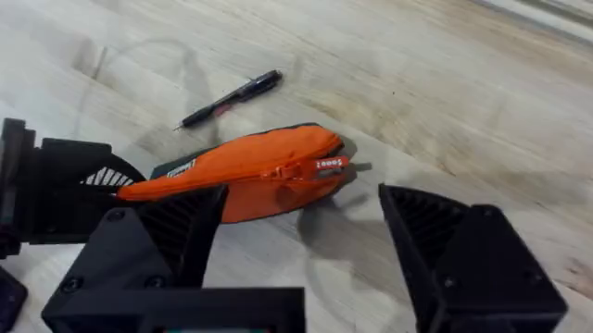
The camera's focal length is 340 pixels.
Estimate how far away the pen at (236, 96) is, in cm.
40.0
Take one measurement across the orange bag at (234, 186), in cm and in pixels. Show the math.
Real size ≈ 7.8 cm
Endpoints: (225, 143), (242, 220)
Size in the image = √((242 − 225)² + (220 − 143)²) = 79 px
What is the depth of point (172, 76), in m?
0.42
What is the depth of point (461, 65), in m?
0.34
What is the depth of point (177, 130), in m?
0.41
